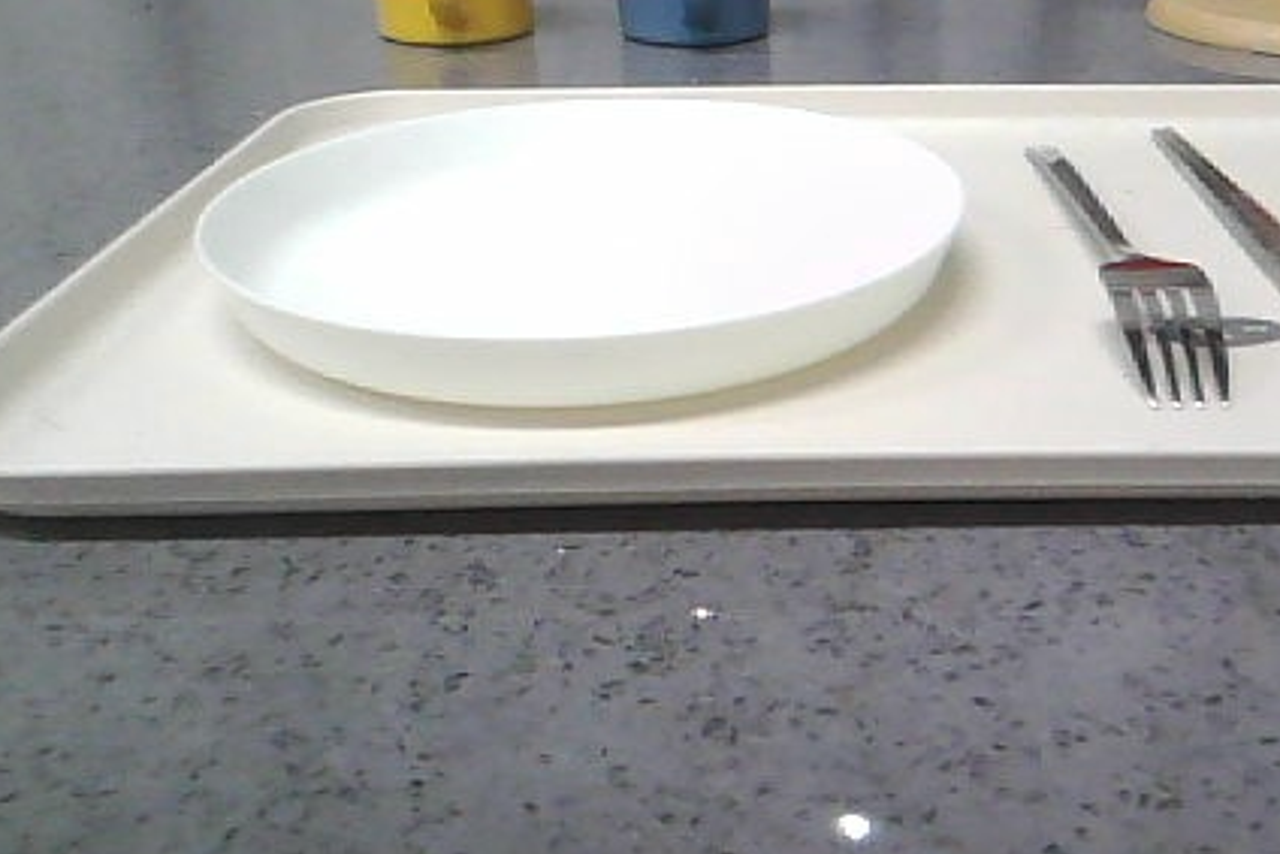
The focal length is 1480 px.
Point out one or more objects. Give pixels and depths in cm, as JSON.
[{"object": "white round plate", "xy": [321, 251], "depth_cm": 38.7}]
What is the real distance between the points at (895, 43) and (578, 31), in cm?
18.1
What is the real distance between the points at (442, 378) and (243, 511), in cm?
4.6
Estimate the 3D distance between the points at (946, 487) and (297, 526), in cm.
11.7
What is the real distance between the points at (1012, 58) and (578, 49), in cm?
22.9
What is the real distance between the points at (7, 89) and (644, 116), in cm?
52.1
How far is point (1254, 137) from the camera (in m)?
0.498
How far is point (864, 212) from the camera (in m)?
0.415
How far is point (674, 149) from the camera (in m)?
0.451
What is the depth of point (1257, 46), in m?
0.622
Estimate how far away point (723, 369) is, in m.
0.300
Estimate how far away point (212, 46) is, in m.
0.859
